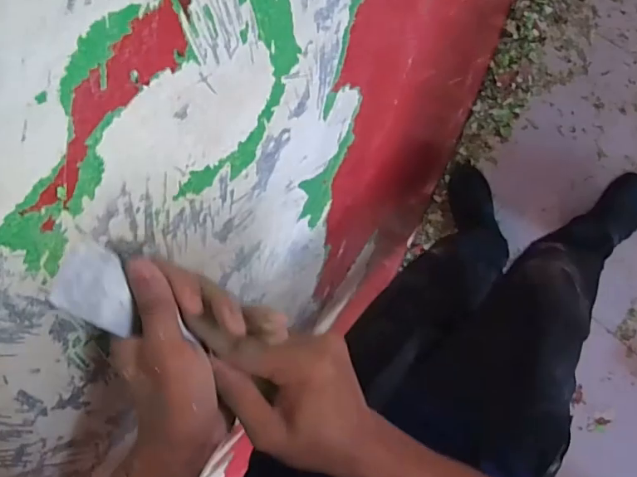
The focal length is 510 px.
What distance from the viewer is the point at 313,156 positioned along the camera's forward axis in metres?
0.47

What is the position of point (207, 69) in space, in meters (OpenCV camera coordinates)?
(-0.058, -0.096, 0.271)

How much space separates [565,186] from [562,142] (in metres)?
0.11

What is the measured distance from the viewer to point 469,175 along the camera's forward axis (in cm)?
128.2

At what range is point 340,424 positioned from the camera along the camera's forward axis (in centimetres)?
28.6

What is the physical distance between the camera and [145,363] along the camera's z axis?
0.837 feet

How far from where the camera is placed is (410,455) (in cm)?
30.3

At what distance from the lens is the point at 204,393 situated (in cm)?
26.3

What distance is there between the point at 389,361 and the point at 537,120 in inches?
35.04

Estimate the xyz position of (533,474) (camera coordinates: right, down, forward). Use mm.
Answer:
(238, 229, 462)

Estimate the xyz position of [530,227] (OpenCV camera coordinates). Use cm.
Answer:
(54.6, -4.6, 123.7)

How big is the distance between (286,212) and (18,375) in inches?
11.63

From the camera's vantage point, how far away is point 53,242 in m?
0.23

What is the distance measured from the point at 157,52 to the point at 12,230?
10.9cm

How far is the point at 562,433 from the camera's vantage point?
52.6 cm

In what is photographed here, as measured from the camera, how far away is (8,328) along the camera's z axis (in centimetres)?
22.0
